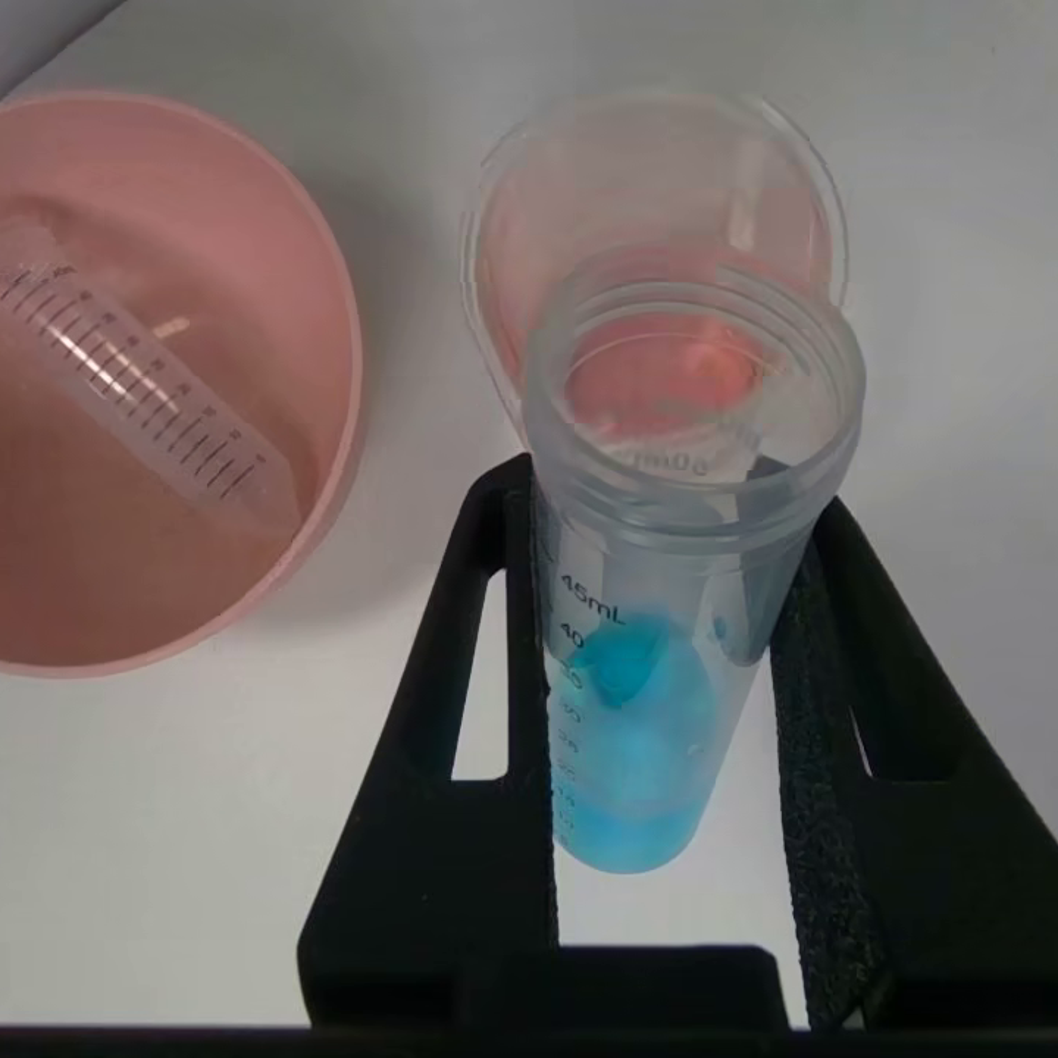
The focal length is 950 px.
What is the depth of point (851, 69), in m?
0.307
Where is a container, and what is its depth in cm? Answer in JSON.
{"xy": [516, 190], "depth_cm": 20.8}
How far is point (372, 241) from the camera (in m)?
0.316
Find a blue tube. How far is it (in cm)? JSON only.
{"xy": [632, 733], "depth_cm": 12.3}
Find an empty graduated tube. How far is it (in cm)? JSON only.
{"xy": [118, 384], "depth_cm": 25.7}
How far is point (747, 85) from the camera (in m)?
0.309
